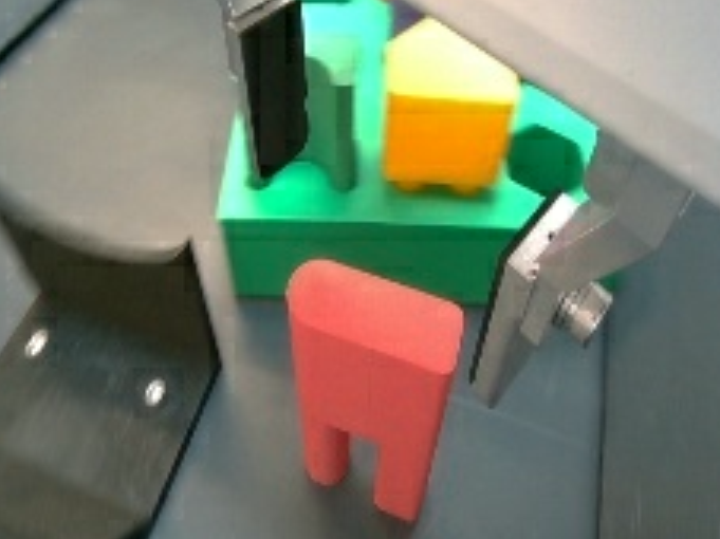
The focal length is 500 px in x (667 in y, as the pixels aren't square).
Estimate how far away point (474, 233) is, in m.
0.268
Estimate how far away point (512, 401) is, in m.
0.275
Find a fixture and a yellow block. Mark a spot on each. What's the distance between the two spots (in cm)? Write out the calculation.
Fixture: at (84, 382), depth ~ 26.8 cm
Yellow block: at (448, 112), depth ~ 23.8 cm
Offset in the image plane ~ 21.7 cm
Depth offset = 26.8 - 23.8 = 3.0 cm
Total distance = sqrt(offset in the image plane**2 + depth offset**2) = sqrt(21.7**2 + 3.0**2) = 21.9 cm
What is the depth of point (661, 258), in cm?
28.2
